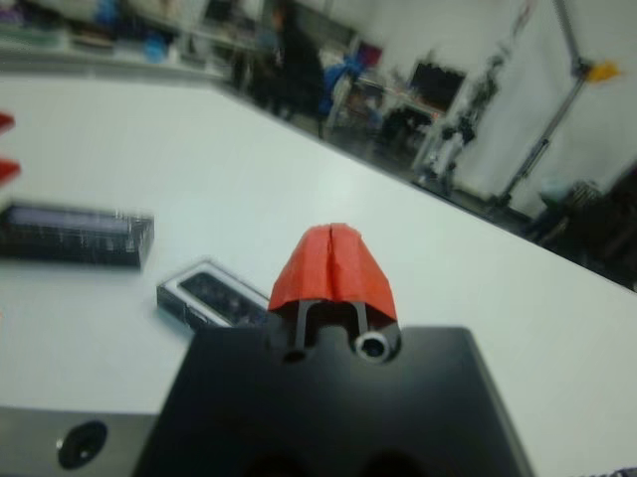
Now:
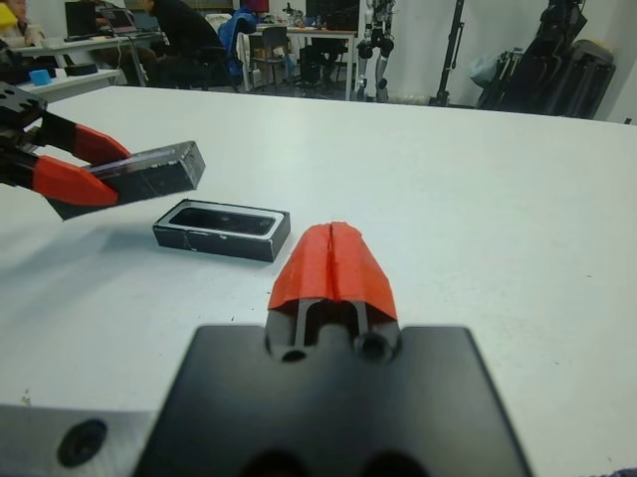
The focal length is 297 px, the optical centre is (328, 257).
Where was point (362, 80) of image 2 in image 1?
[434, 157]
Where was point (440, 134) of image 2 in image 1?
[492, 267]
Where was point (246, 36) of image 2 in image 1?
[346, 82]
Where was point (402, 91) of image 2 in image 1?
[468, 179]
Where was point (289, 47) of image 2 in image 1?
[380, 102]
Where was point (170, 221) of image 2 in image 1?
[179, 285]
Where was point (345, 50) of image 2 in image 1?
[429, 123]
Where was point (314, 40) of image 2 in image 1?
[404, 106]
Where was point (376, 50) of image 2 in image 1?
[457, 135]
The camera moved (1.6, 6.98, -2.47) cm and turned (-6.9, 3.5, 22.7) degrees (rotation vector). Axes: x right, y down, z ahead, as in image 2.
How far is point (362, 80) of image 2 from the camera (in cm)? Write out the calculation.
Match in image 1: (434, 157)
Lens distortion: small
Without the rotation = (434, 157) rotated by (6.9, -3.5, -22.7) degrees = (364, 86)
Shift in y = 86 − 80 = 6 px, too small to triangulate
Depth ≈ 307.7 cm
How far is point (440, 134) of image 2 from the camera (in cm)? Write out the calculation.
Match in image 1: (492, 267)
Lens distortion: small
Without the rotation = (492, 267) rotated by (6.9, -3.5, -22.7) degrees = (456, 173)
Shift in y = 173 − 134 = 39 px
Pixels from centre = 173 − 257 = -84 px
Depth = (focal length × move down − pixels from centre × move ahead) ÷ shift = (297 × 6.98 − (-84) × (-2.47)) ÷ 39 = (2073.06 − 207.48) ÷ 39 = 1865.58 ÷ 39 = 47.8 cm
